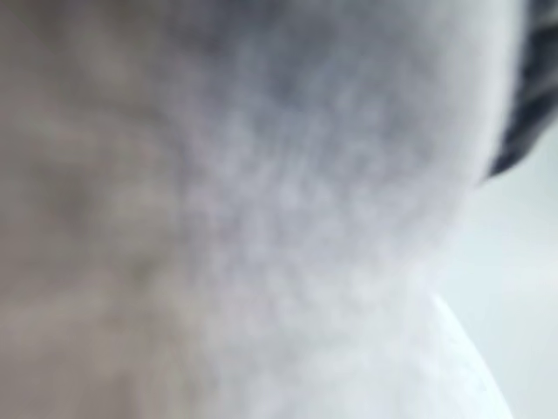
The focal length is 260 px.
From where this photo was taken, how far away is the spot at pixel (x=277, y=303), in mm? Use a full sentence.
Along the camera's viewing axis, the spot at pixel (x=277, y=303) is 56 millimeters out.
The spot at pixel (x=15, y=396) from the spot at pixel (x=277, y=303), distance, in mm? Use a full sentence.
The Euclidean distance from the spot at pixel (x=15, y=396) to the spot at pixel (x=277, y=303) measures 42 millimeters.
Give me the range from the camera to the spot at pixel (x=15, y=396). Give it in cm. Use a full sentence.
The spot at pixel (x=15, y=396) is at a depth of 4 centimeters.
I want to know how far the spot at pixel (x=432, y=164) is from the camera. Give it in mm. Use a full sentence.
In this image, the depth of the spot at pixel (x=432, y=164) is roughly 68 millimeters.
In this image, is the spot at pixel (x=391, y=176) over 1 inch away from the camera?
yes
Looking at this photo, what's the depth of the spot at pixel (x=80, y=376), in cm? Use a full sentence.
The spot at pixel (x=80, y=376) appears at a camera distance of 4 centimeters.
